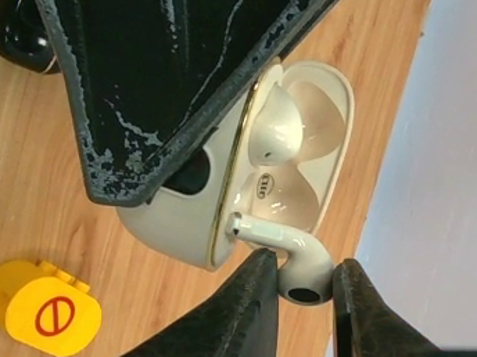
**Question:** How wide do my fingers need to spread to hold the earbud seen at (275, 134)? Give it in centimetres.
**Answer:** 1.1 cm.

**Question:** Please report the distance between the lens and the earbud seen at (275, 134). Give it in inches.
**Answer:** 5.0 in.

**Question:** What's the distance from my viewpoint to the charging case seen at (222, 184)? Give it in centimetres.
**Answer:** 12.6 cm.

